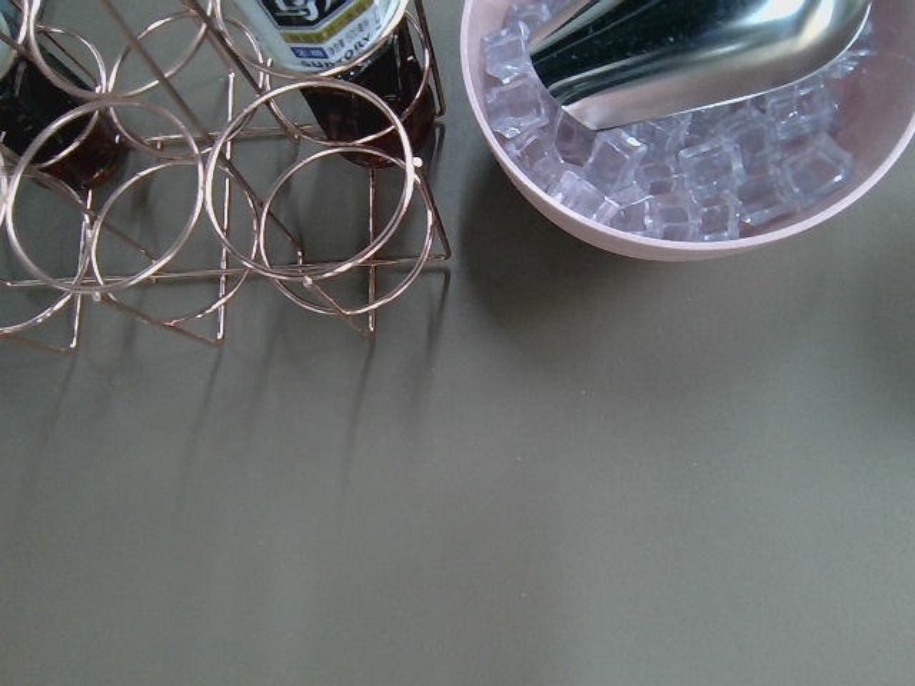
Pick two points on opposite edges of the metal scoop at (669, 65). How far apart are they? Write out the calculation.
Real span ≈ 12.4 cm
Opposite edges: (533, 65), (825, 65)
Span in pixels = 825 − 533 = 292 px
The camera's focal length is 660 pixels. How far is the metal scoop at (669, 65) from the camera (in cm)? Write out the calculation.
Depth = focal length × real span / span in pixels = 660 × 12.4 / 292 = 28.0 cm
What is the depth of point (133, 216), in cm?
40.5
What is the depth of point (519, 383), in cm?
36.3
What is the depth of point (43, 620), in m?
0.364
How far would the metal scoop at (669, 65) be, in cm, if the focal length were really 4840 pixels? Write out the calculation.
Depth = focal length × real span / span in pixels = 4840 × 12.4 / 292 = 205.5 cm
